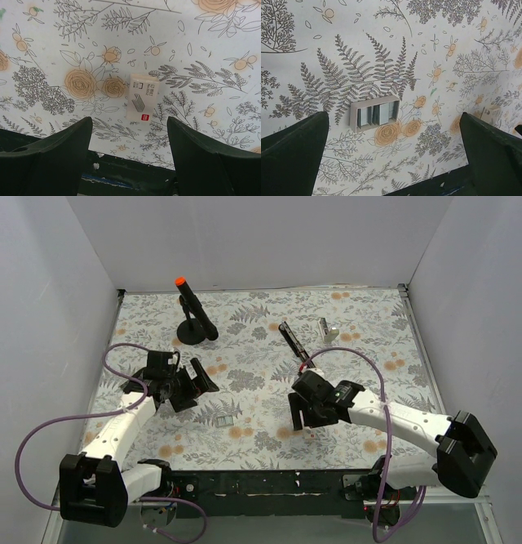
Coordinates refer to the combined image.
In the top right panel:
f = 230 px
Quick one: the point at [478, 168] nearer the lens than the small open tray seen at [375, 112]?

Yes.

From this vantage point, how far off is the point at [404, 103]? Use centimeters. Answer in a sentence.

Measured from the camera, the point at [404, 103] is 28.1 cm away.

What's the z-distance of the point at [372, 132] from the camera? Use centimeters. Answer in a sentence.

In camera coordinates, the point at [372, 132] has a depth of 27.2 cm.

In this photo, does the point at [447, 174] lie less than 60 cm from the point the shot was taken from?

Yes.

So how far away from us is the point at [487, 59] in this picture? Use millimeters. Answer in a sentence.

The distance between the lens and the point at [487, 59] is 341 mm.

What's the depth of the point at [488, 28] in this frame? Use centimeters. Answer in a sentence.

The point at [488, 28] sits 30.9 cm from the camera.

